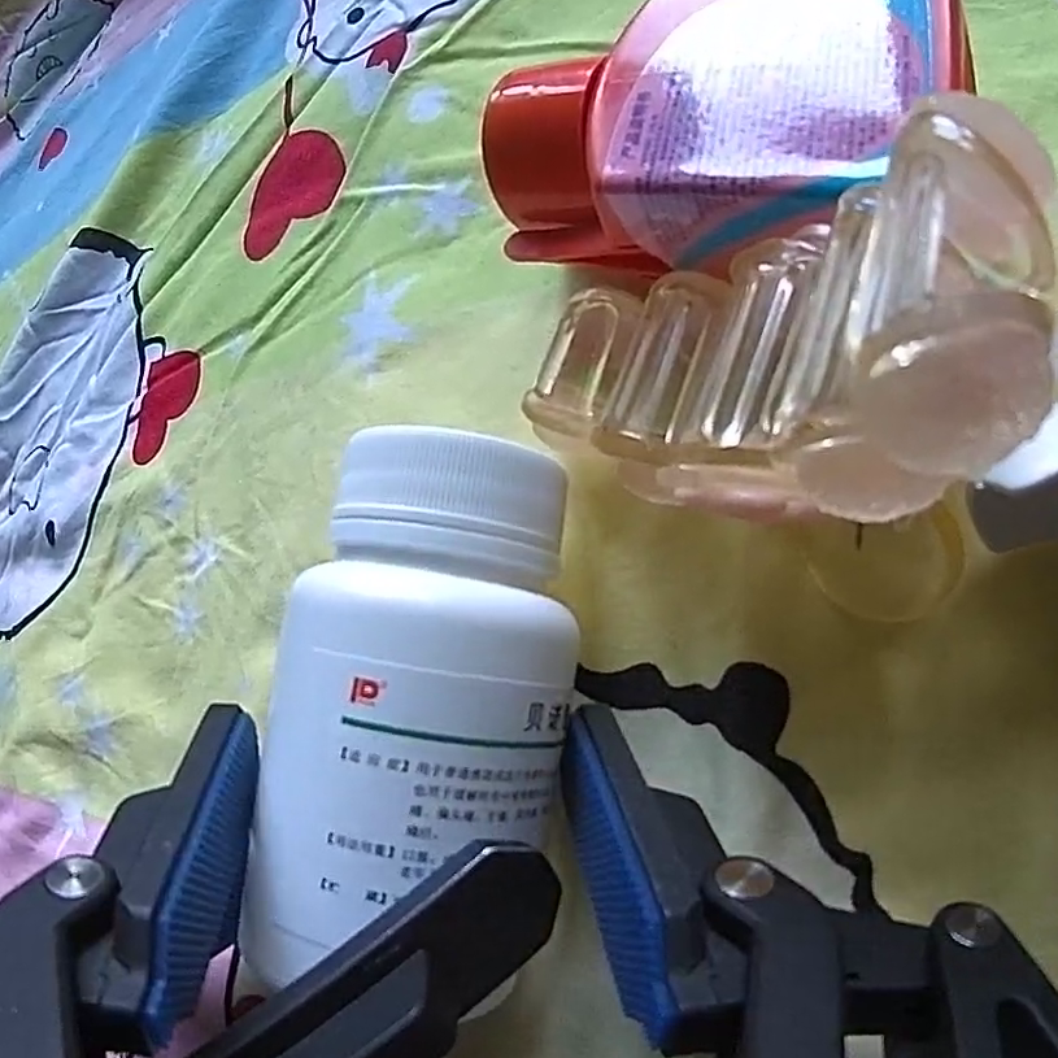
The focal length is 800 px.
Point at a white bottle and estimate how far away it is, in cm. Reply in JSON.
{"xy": [423, 657], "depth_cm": 9.6}
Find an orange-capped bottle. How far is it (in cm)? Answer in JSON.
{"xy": [734, 112], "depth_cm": 9.3}
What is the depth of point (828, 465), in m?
0.067
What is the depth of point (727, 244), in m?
0.098
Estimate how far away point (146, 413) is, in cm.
23.6
